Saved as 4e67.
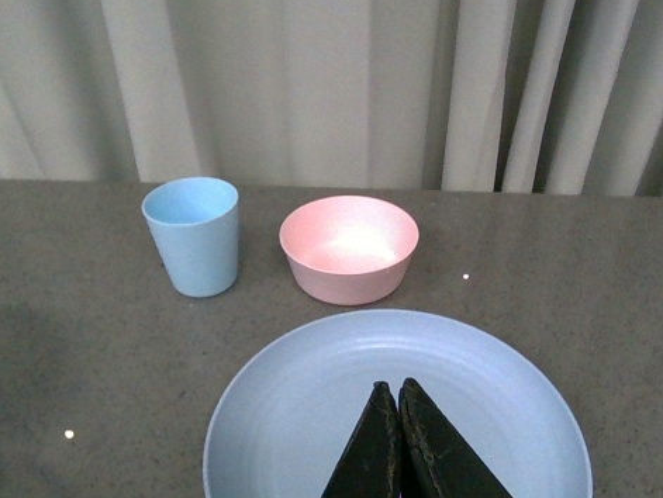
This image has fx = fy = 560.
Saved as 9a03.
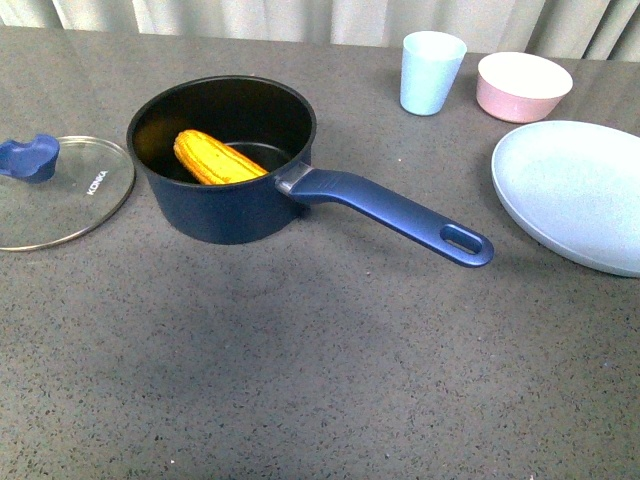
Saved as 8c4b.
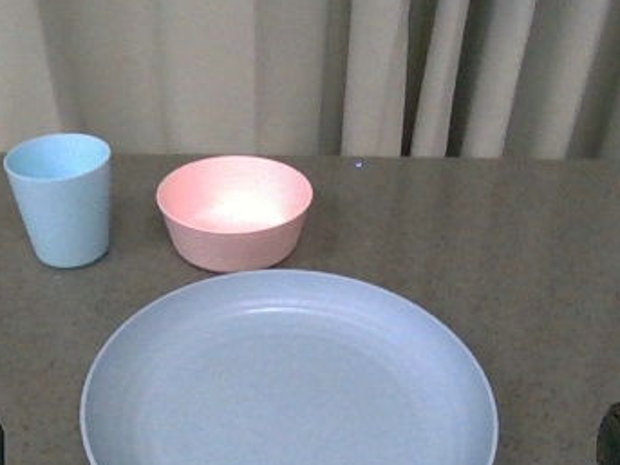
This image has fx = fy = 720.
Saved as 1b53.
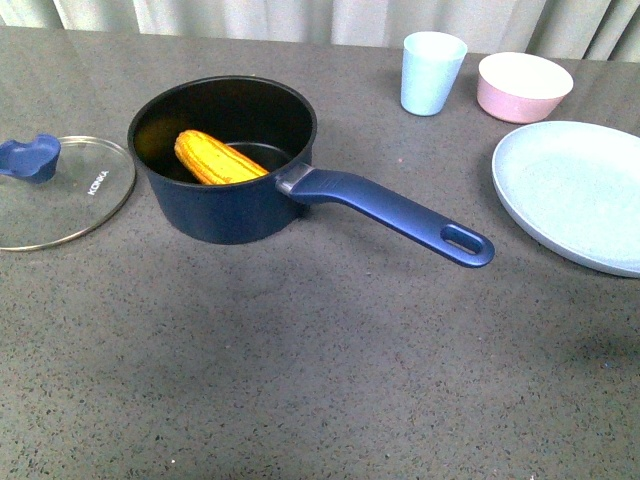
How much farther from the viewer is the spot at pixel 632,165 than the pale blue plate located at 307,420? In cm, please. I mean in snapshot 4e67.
That's about 25.4 centimetres.
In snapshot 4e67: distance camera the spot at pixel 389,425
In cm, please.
Somewhere near 8.4 centimetres.
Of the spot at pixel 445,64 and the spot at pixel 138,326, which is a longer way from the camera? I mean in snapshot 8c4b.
I'd go with the spot at pixel 445,64.
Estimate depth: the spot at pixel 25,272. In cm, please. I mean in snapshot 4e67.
The depth is 53.7 centimetres.
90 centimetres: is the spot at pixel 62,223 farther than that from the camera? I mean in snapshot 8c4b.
no
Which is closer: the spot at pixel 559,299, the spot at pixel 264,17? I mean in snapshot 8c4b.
The spot at pixel 559,299 is nearer.
